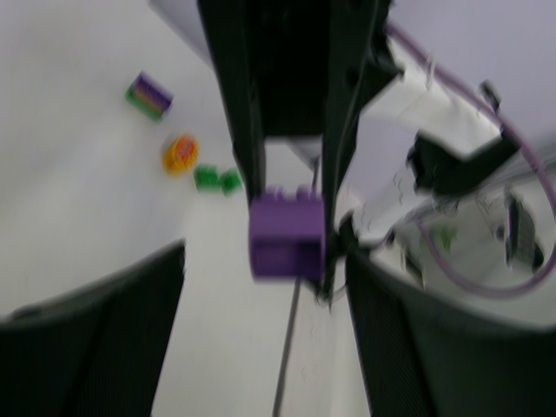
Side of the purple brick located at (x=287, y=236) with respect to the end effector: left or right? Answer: right
